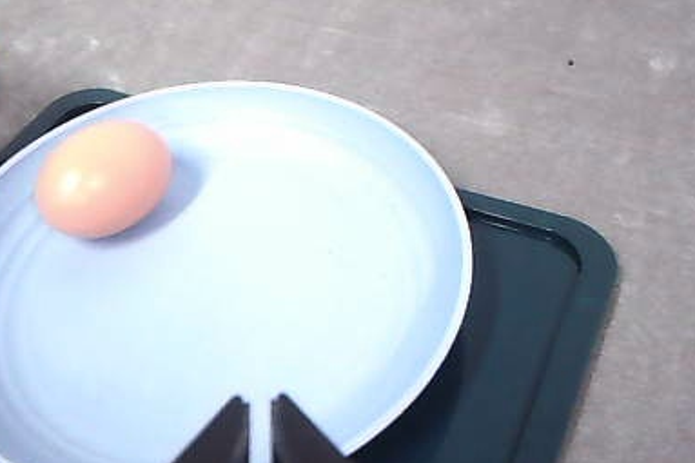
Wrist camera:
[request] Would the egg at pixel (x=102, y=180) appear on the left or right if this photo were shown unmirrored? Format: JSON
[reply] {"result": "left"}
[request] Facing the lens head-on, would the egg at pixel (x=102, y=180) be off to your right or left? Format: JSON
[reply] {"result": "right"}
